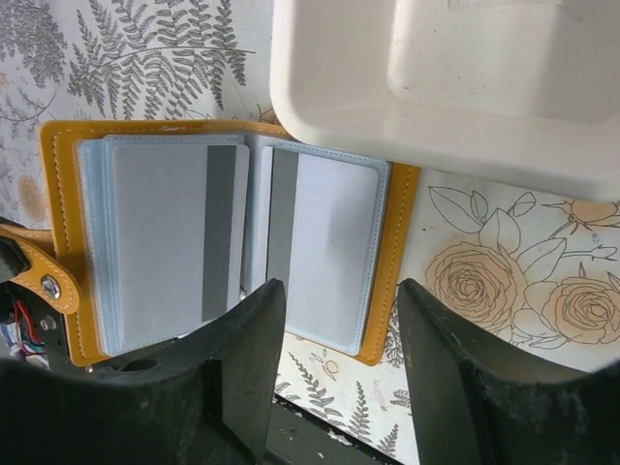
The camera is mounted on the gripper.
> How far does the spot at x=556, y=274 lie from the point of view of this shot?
Approx. 0.145 m.
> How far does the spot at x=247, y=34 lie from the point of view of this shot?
Approx. 0.196 m.
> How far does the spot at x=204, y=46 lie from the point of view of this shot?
Approx. 0.213 m.
